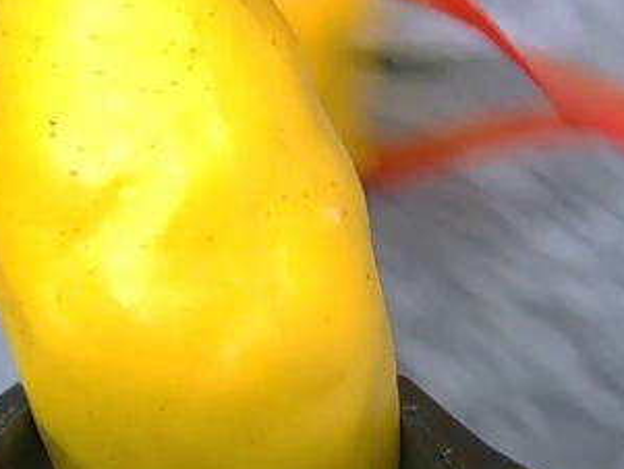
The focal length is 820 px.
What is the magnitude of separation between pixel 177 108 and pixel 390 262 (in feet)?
0.502

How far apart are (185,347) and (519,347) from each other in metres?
0.167

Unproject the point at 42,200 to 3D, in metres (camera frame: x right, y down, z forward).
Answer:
(-0.033, -0.004, 0.099)

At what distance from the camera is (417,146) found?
0.247m

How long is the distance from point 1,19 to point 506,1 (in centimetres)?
17.8

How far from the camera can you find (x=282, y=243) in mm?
103

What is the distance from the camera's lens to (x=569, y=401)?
24.5 centimetres

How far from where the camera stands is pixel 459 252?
24.6cm

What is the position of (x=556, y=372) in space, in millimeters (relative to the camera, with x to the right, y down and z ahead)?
(72, 41, 245)

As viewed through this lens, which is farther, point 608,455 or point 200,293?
point 608,455

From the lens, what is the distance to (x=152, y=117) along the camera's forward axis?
0.099m

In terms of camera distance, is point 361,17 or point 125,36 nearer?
point 125,36

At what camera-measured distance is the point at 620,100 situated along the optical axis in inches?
9.80

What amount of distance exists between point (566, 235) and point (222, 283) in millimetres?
171

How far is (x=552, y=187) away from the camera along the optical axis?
24.8 centimetres

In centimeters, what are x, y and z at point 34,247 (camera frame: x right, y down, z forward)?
(-3.5, 0.2, 10.0)

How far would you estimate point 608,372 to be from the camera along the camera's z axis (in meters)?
0.245

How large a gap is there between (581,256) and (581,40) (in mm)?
63

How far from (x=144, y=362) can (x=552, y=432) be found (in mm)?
178

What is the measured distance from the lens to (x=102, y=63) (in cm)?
10.0
